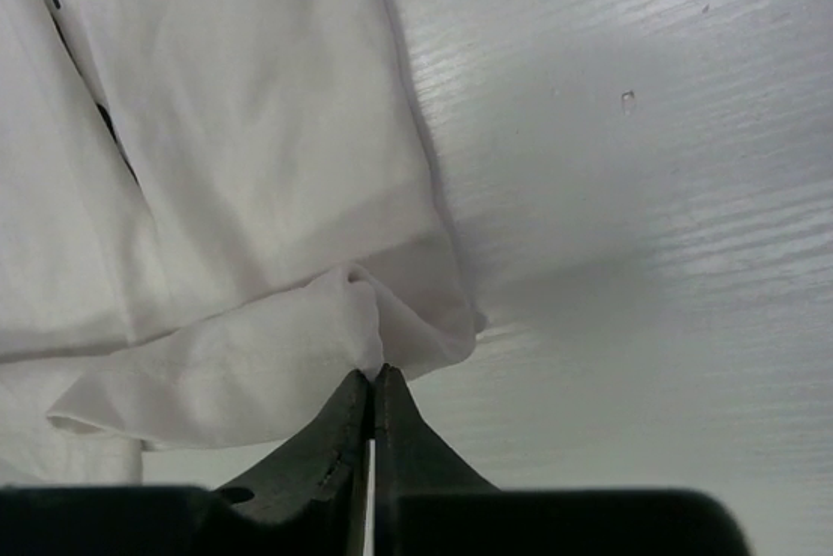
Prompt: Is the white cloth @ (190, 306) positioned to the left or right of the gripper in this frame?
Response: left

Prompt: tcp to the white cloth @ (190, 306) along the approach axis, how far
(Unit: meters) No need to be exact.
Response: 0.05

